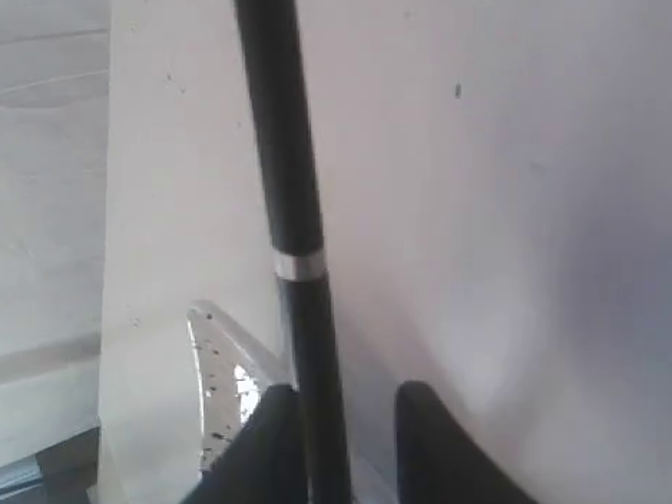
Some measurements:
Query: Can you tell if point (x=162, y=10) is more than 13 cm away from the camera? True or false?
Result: True.
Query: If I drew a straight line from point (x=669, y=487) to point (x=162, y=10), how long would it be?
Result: Roughly 24.4 cm.
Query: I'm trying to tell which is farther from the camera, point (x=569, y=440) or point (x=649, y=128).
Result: Point (x=569, y=440).
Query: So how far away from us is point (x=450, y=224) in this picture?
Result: Roughly 14.4 cm.
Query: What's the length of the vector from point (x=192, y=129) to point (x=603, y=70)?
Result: Roughly 21.1 cm.
